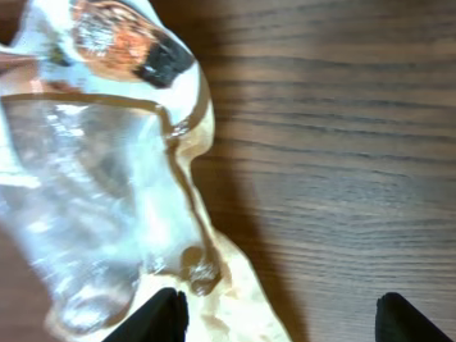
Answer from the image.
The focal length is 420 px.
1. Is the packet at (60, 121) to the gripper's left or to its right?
left
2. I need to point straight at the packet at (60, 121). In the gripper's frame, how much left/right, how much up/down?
3.2 inches left, then 0.9 inches up
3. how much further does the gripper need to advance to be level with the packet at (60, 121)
2.5 inches
